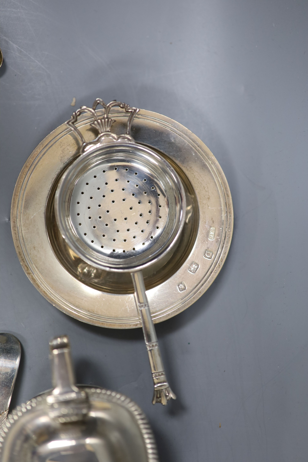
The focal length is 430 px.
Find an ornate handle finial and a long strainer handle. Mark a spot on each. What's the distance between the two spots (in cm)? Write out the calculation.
Ornate handle finial: at (102, 121), depth ≈ 19.2 cm
Long strainer handle: at (152, 343), depth ≈ 18.4 cm
Offset across the image ≈ 10.0 cm
Depth offset = 19.2 - 18.4 = 0.8 cm
Distance = sqrt(offset across the image^2 + depth offset^2) = sqrt(10.0^2 + 0.8^2) = 10.0 cm
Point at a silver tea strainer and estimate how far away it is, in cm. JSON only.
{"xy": [121, 214], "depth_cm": 19.8}
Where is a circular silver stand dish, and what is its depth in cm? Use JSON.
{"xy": [101, 283], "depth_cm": 20.0}
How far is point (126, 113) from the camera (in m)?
0.199
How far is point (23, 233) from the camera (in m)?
0.194
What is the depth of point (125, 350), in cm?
20.8
